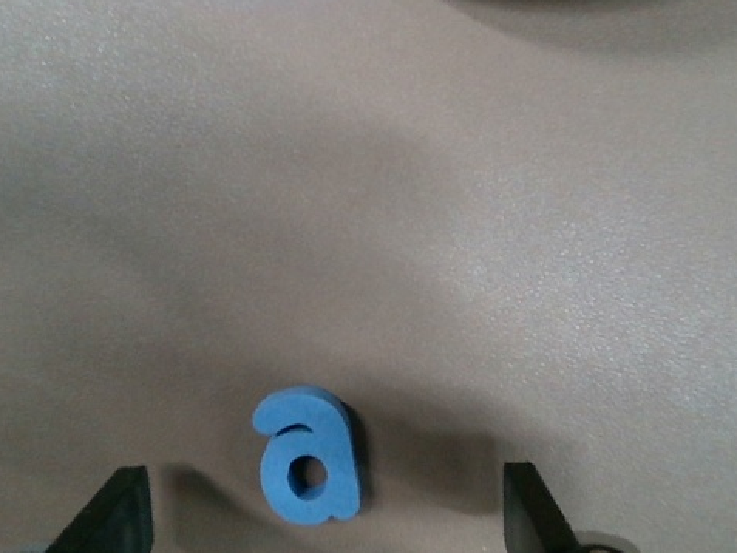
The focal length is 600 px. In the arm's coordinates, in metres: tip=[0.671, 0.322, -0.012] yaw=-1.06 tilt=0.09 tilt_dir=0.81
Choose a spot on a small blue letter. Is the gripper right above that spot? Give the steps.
Small blue letter: pixel (308, 424)
Spot straight below the gripper: (328, 473)
Gap right in the image: about -0.004 m
Gap up in the image: about 0.018 m
Image right, in the arm's axes = (cos(yaw), sin(yaw)) = (cos(-1.06), sin(-1.06)) = (0.489, -0.872)
Image up, in the arm's axes = (-sin(yaw), cos(yaw)) = (0.872, 0.489)
Move = gap right * image right + gap up * image up = -0.004 * (0.489, -0.872) + 0.018 * (0.872, 0.489) = (0.014, 0.012) m
Target = tip + move = (0.671, 0.322) + (0.014, 0.012) = (0.685, 0.334) m
Distance to move = sqrt(0.014^2 + 0.012^2) = 0.018 m
Lined up (within 0.02 m)? 0.018 < 0.02, so yes
